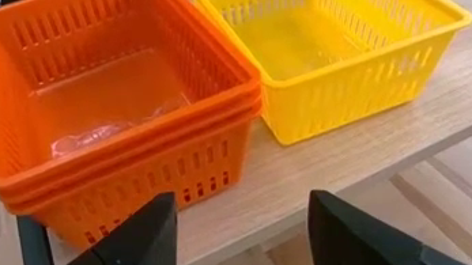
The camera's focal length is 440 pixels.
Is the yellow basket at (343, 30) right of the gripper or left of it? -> Right.
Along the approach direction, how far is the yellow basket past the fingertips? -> 23.4 cm.
